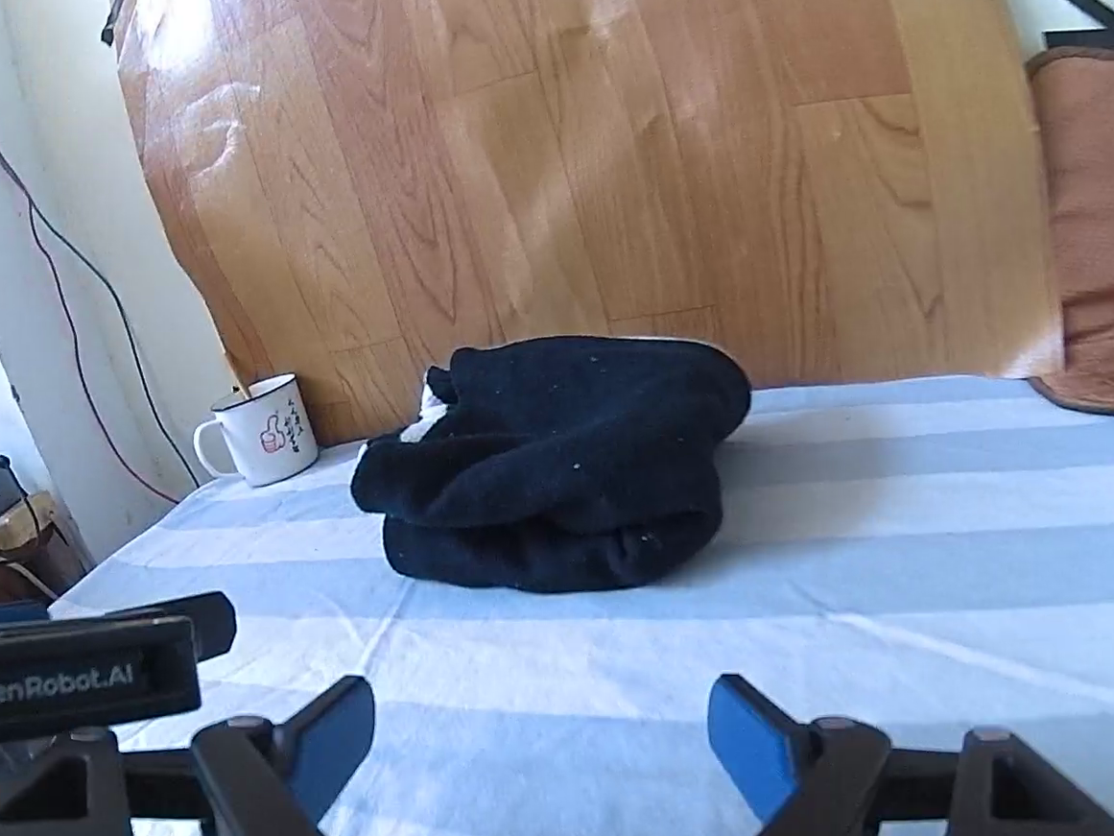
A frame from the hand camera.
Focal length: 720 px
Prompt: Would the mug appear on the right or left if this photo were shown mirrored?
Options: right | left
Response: right

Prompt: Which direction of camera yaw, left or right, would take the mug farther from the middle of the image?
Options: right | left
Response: right

